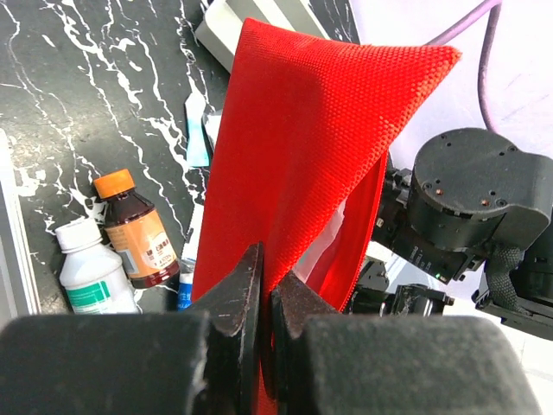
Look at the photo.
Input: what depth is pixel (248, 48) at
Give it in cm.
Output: 14.0 centimeters
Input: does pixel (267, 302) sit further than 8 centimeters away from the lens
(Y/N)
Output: Y
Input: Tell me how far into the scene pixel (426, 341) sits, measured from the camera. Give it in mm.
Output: 32 millimeters
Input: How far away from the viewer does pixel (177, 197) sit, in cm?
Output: 34.4 centimeters
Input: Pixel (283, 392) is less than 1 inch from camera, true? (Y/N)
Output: N
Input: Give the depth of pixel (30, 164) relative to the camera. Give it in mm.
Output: 260 millimeters
